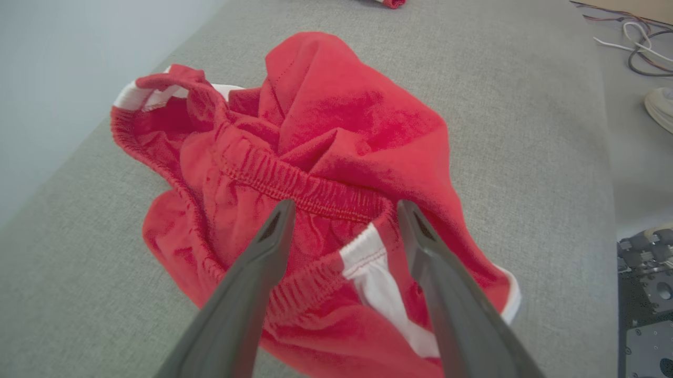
lens-to-spot at pixel (508, 231) distance ... 16.6 centimetres
depth separation the crumpled red shorts at (325, 131) to the spot at pixel (64, 232) ... 4.9 centimetres
estimated 3D distance, the crumpled red shorts at (325, 131) to the spot at pixel (512, 114) ... 18.7 centimetres
the spot at pixel (512, 114) observed depth ... 21.8 centimetres
depth to the spot at pixel (67, 18) ... 29.5 centimetres
distance from camera to the spot at pixel (296, 251) ... 11.1 centimetres
the spot at pixel (508, 231)–the spot at pixel (67, 18) distance ... 52.5 centimetres
